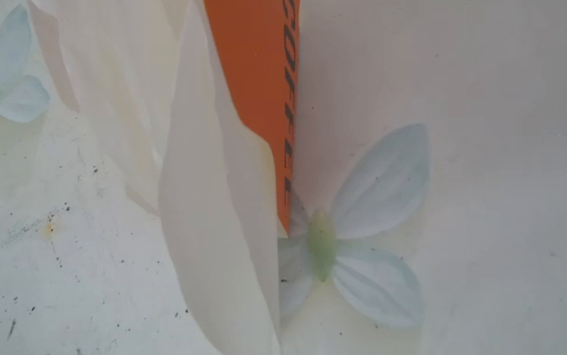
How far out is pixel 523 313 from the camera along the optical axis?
177 mm

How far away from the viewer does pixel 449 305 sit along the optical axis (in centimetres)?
18.2

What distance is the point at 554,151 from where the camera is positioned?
7.25 inches

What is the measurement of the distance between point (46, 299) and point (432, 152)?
8.76 inches

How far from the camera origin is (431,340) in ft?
0.593

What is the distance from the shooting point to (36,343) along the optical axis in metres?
0.210

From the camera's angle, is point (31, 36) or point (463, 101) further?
point (31, 36)

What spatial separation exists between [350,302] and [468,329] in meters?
0.049

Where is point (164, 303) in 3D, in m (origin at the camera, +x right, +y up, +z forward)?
(-0.065, -0.063, 0.202)

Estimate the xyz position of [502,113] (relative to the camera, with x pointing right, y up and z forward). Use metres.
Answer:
(0.096, 0.027, 0.190)

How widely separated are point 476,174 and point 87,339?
21.3 cm

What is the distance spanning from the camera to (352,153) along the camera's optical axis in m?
0.197

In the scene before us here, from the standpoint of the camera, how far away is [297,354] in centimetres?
18.8

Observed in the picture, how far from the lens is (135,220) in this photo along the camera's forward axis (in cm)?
21.1

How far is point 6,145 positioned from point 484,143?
27.5 cm

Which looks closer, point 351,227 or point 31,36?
point 351,227

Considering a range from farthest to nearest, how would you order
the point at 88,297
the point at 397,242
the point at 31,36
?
1. the point at 31,36
2. the point at 88,297
3. the point at 397,242
